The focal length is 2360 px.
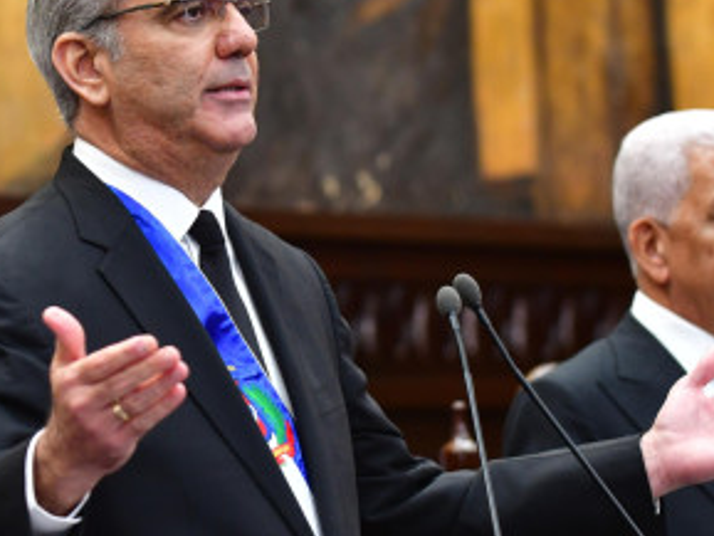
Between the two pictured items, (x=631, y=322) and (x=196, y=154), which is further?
(x=631, y=322)

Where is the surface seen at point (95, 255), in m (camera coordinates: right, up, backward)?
(-0.34, 0.02, -3.08)

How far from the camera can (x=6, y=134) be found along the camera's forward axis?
595cm

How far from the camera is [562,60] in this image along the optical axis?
7.50 metres

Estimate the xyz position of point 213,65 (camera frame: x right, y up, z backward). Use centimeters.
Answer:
(-19, 27, -313)

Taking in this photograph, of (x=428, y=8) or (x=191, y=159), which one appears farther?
(x=428, y=8)

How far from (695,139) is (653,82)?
3361 millimetres

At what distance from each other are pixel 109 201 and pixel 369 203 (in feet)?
12.3

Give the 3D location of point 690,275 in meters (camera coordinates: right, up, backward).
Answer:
(0.61, -0.01, -4.36)

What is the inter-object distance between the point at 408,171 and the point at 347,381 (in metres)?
3.62

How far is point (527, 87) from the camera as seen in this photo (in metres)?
7.39

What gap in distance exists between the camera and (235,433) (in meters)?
3.00

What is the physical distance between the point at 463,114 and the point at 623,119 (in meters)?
0.70

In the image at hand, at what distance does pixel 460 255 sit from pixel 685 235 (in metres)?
2.62

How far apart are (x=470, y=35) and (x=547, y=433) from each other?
327 cm

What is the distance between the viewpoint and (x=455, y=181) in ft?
23.5

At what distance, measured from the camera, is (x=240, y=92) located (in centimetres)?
317

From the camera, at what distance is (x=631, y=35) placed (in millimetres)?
7746

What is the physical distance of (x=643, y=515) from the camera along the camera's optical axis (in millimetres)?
3205

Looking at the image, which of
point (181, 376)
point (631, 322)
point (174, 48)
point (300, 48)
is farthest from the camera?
point (300, 48)

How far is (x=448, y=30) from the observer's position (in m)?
7.18

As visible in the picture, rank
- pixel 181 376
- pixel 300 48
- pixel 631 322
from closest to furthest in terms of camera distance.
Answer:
pixel 181 376 < pixel 631 322 < pixel 300 48
